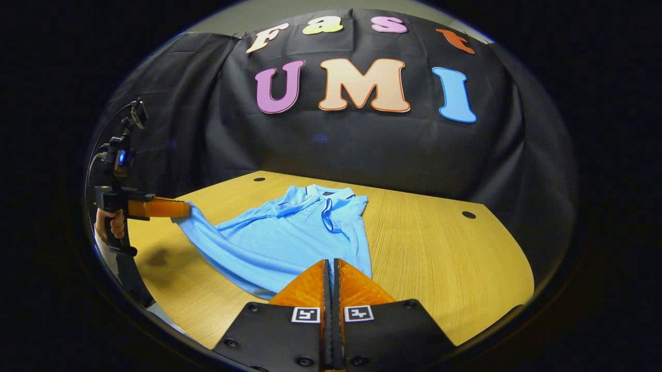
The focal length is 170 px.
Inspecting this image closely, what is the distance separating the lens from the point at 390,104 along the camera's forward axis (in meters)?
0.520

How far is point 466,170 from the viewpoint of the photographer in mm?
493

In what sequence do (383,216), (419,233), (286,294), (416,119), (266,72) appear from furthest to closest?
(266,72) > (416,119) > (383,216) > (419,233) > (286,294)

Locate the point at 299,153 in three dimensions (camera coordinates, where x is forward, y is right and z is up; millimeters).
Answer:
(712, -142, 186)

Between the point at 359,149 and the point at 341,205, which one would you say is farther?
the point at 359,149

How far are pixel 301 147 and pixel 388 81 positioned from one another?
493 millimetres

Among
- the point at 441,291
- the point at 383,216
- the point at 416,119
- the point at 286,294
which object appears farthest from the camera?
the point at 416,119

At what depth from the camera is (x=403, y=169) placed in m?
0.596

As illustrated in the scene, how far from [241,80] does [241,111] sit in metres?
0.228

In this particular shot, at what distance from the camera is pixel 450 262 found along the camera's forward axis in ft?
0.761

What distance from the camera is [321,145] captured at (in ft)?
2.189

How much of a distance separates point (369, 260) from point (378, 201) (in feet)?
0.951

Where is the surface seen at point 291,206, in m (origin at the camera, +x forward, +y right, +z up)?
(0.417, -0.102, -0.047)

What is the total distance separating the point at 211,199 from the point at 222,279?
1.318ft

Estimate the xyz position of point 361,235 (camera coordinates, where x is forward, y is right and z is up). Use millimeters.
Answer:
(322, 62, -105)

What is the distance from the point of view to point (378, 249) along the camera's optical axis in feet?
0.973

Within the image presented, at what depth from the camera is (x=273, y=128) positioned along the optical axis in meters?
0.694

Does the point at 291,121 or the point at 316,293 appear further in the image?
the point at 291,121

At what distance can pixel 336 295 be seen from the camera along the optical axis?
0.272 feet

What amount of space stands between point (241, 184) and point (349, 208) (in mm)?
495

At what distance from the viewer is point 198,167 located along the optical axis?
0.756 m

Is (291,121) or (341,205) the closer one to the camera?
(341,205)

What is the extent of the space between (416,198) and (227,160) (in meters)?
0.985
